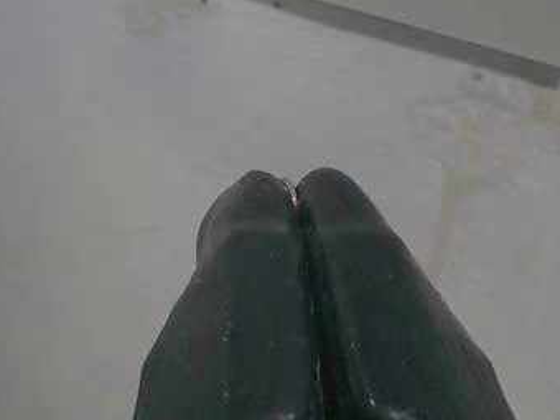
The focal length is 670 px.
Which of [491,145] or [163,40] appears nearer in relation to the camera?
[491,145]

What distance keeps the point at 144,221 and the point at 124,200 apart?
0.079ft

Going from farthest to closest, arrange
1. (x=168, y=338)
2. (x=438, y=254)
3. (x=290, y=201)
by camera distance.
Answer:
(x=438, y=254)
(x=290, y=201)
(x=168, y=338)

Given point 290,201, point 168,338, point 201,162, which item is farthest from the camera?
point 201,162

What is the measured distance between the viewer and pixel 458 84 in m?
0.327

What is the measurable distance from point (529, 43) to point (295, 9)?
125 mm

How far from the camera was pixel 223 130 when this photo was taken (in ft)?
1.412

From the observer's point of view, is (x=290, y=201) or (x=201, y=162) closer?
(x=290, y=201)

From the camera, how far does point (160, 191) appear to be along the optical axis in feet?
1.604

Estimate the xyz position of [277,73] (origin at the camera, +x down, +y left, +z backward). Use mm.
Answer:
(-80, 2, -388)

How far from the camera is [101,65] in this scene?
47.6 cm

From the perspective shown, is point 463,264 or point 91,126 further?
point 91,126

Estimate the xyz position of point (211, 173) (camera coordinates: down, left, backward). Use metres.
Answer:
(-0.024, 0.047, -0.450)

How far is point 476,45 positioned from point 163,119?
0.225 metres

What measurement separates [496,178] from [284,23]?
0.141 meters

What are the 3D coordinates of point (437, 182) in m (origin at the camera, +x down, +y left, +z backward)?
(-0.015, -0.081, -0.354)

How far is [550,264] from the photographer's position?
1.102 ft

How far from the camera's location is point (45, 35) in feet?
1.653

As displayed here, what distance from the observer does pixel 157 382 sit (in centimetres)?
6.3

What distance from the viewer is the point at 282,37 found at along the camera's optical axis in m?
0.376

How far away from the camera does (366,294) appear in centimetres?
6.8

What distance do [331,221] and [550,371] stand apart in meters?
0.319
